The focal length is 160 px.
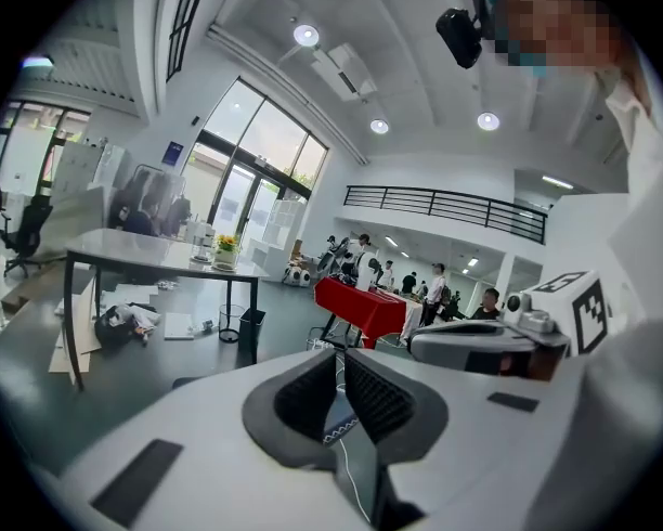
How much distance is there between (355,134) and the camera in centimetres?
478.2

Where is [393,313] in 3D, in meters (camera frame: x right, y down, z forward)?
(0.611, 0.477, 1.503)

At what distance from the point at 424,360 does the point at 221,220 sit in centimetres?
447.7

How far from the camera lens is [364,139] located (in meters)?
5.147

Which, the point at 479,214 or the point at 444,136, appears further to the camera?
the point at 444,136

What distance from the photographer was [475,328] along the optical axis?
13.3 cm

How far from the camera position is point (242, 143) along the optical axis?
10.180 feet

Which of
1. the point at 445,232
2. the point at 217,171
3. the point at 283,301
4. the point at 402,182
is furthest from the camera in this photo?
the point at 402,182

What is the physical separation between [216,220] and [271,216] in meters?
1.357

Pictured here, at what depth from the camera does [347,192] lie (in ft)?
18.867

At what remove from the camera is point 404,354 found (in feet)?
6.595

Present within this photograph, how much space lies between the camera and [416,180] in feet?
13.870

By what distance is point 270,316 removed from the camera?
197.6cm

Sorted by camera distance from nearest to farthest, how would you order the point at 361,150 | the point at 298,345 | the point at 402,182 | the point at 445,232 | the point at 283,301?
the point at 298,345 < the point at 283,301 < the point at 445,232 < the point at 402,182 < the point at 361,150

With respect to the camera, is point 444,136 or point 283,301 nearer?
point 283,301

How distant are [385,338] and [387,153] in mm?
5813

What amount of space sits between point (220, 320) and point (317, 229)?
4.371m

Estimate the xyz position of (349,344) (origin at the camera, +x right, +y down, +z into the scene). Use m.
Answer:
(0.217, 0.975, 1.891)

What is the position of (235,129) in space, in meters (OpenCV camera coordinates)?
(-2.255, -3.162, 2.848)

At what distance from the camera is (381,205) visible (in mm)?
4842

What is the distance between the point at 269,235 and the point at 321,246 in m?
2.020

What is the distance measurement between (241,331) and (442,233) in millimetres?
4534
